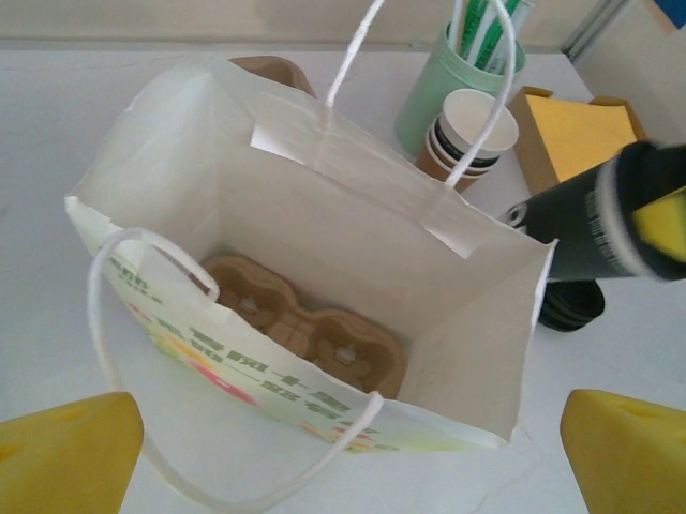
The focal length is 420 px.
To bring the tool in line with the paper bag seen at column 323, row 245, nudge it left.
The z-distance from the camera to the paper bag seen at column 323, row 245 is three hundred thirty-three millimetres.
